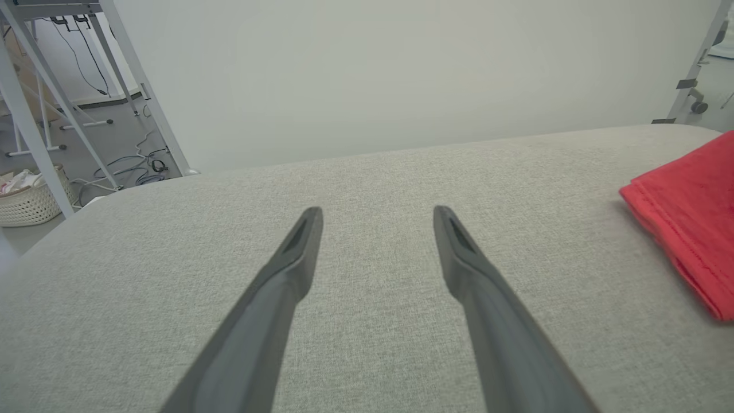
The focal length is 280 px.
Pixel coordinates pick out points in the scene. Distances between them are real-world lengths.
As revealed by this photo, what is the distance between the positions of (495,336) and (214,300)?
0.228 meters

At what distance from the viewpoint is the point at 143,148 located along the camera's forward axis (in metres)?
1.612

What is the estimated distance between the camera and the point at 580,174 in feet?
1.086

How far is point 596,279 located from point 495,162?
19.6 cm

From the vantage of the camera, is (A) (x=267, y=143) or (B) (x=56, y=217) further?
(B) (x=56, y=217)

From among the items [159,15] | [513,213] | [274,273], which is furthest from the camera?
[159,15]

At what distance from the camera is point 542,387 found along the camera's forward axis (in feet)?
0.162

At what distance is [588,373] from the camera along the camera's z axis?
16.2 cm

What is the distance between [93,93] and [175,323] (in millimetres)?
2972

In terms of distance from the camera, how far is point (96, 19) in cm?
177.2

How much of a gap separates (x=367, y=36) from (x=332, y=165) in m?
0.302

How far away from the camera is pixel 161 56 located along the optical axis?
1.809 feet

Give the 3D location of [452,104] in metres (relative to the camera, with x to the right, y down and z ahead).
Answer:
(0.188, -0.206, 0.624)

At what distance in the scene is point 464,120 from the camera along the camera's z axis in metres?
0.646

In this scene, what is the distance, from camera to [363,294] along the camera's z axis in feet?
0.707

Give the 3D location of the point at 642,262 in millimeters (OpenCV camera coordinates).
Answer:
(224, 54, 218)

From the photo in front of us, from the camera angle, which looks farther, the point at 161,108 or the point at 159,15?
the point at 161,108
